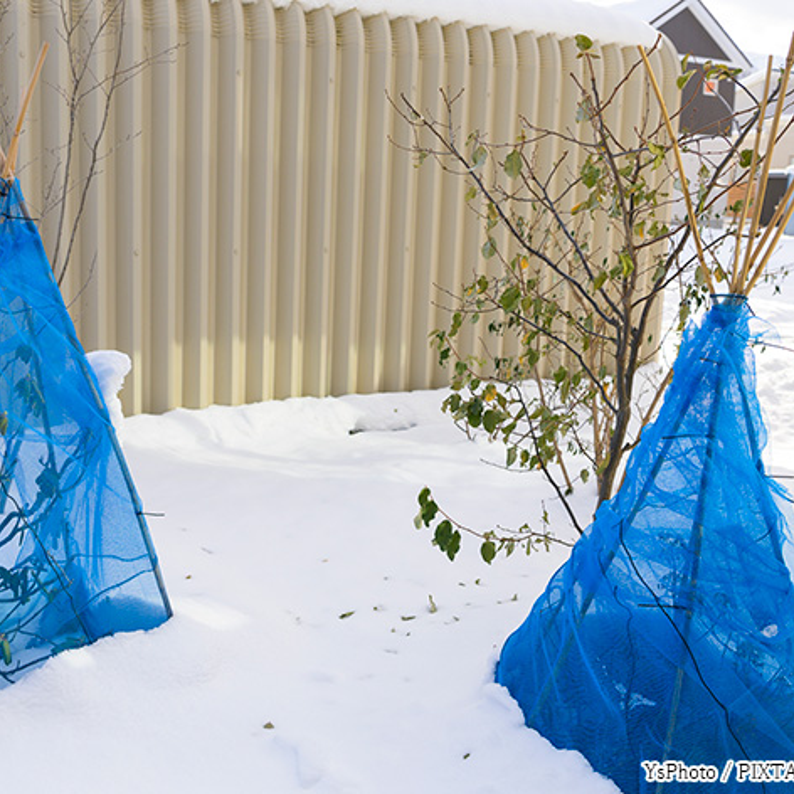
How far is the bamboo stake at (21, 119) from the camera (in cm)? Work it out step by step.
Edges: (43, 43), (6, 179)
Real size ≈ 34.0 cm
Size in the image = √((43 − 6)² + (179 − 43)²) = 141 px
Focal length ≈ 1050 px
Depth = focal length × real size / size in the image = 1050 × 34.0 / 141 = 253.2 cm
